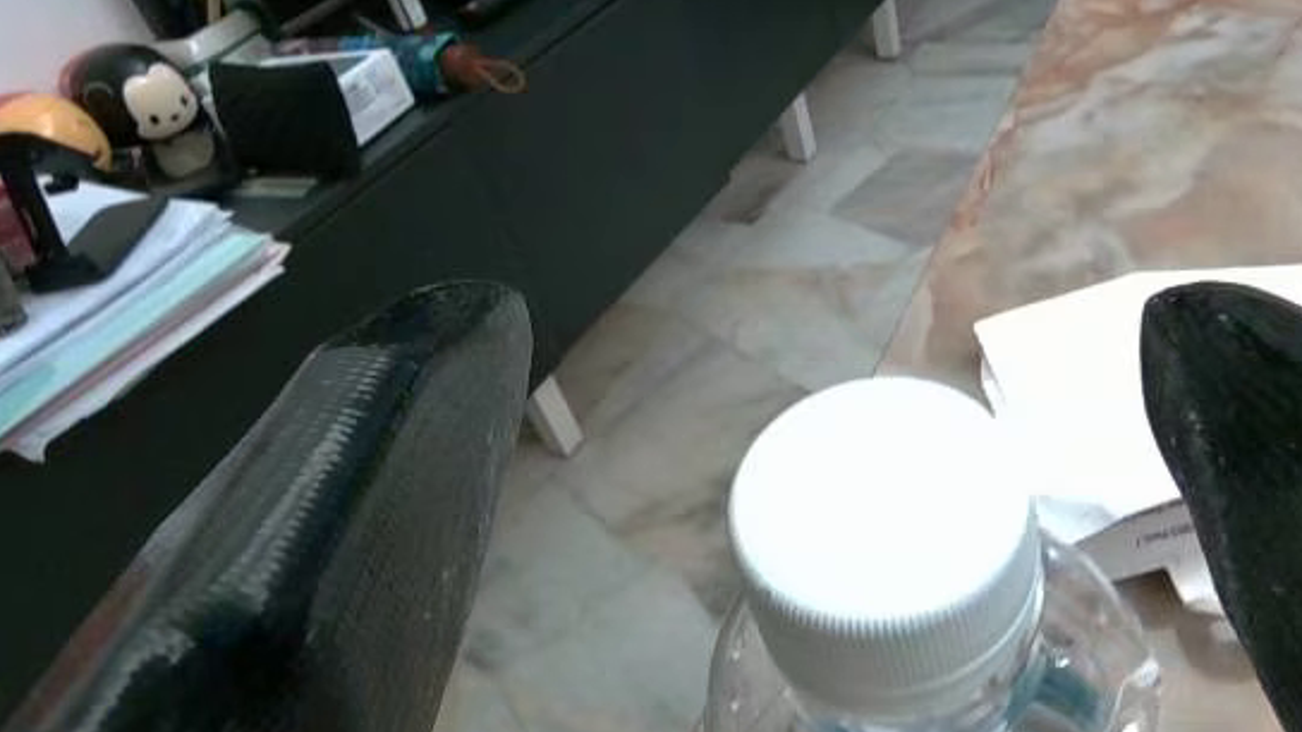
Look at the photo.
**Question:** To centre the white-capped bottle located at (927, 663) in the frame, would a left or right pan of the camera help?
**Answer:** right

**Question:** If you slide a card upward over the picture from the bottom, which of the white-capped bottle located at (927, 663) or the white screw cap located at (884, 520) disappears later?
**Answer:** the white screw cap

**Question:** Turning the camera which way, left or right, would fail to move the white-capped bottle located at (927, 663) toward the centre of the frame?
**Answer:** left

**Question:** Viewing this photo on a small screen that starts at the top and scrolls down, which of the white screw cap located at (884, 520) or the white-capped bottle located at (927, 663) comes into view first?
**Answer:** the white screw cap

